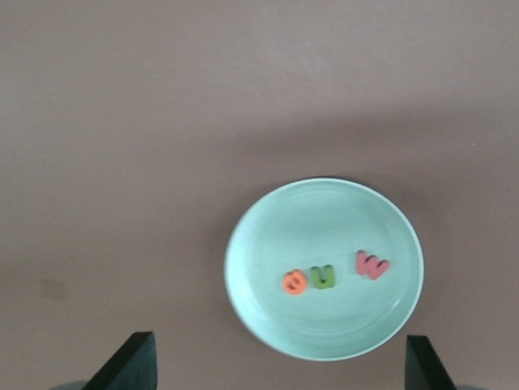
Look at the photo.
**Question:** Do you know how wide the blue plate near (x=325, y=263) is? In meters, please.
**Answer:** 0.199 meters

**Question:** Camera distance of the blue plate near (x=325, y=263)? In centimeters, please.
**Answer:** 44.9 centimeters

